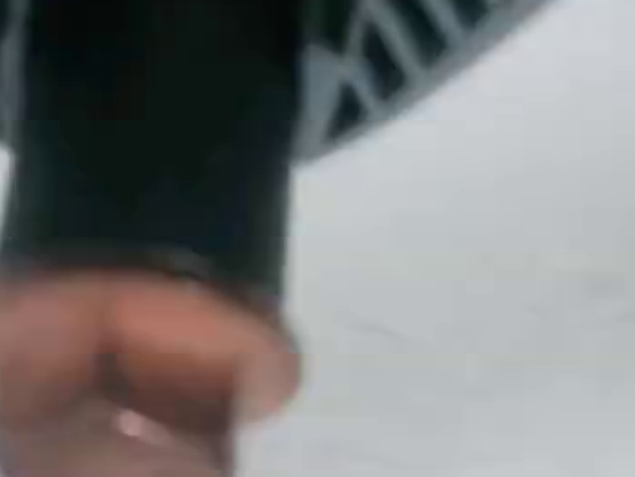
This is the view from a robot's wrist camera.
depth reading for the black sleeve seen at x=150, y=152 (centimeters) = 10.0
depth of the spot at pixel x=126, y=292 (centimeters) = 9.4
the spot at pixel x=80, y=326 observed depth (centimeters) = 9.6
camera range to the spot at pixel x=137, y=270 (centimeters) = 9.3
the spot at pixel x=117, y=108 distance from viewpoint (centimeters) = 10.3
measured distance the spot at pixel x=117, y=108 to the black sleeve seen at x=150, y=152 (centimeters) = 0.8
